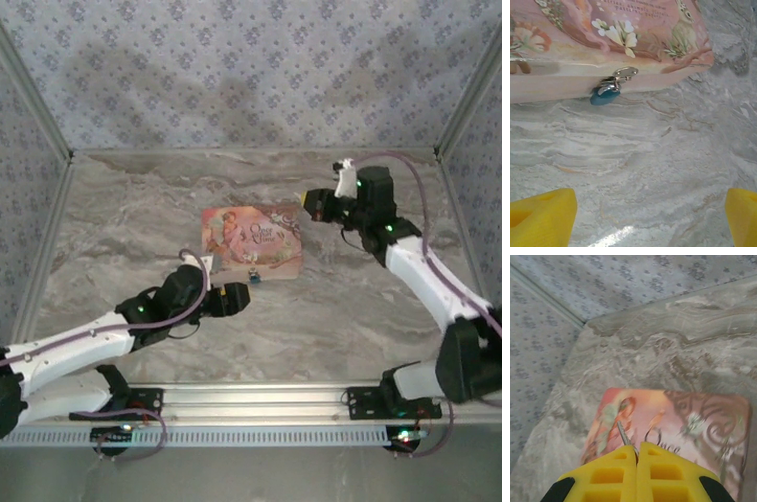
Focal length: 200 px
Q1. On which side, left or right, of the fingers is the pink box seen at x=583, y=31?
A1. left

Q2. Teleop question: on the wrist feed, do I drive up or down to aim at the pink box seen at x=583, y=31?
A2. up

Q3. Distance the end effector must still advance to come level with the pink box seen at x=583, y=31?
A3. 76 millimeters

